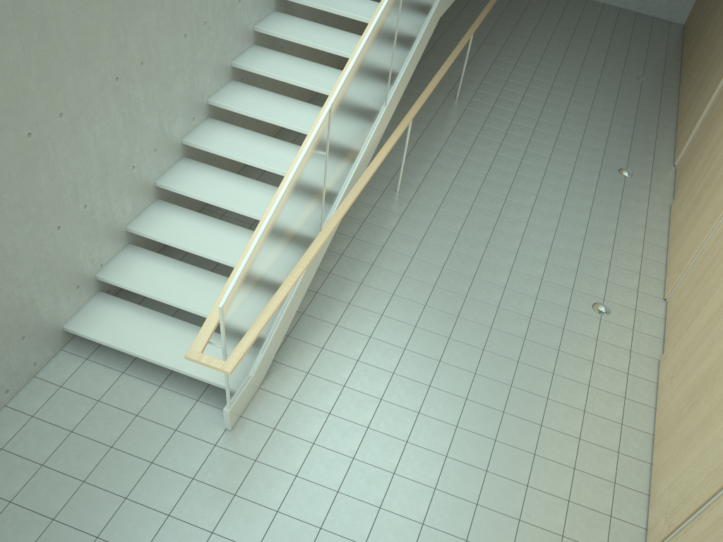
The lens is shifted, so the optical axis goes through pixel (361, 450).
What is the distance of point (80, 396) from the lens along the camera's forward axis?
450 centimetres

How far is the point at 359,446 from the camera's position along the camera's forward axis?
456 cm

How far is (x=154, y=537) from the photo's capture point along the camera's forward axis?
3916mm

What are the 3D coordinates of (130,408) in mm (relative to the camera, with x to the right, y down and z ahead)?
(-1731, -317, 4504)

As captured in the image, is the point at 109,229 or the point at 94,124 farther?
the point at 109,229

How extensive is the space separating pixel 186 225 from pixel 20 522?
109 inches

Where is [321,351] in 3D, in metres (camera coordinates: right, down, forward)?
(-0.34, -0.85, 5.10)

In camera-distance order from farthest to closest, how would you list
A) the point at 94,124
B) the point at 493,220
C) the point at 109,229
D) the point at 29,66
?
the point at 493,220, the point at 109,229, the point at 94,124, the point at 29,66

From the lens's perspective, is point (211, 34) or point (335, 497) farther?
point (211, 34)

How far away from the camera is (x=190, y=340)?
4.75 m

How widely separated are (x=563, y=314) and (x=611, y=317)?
488mm

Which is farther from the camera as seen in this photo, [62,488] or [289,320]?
[289,320]

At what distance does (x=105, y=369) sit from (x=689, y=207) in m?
6.12

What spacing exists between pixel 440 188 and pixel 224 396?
12.9ft

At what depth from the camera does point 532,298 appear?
19.3 ft

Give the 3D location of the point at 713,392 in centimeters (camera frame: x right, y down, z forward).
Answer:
(244, -41, 416)

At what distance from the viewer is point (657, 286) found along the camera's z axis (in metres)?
6.26

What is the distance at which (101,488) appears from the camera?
4.08m

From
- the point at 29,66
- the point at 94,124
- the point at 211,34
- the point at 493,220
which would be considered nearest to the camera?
the point at 29,66

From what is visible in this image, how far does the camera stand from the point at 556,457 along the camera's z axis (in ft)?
15.5

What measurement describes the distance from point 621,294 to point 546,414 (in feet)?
6.67

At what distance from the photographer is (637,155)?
7959 millimetres

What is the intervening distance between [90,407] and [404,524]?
2482mm
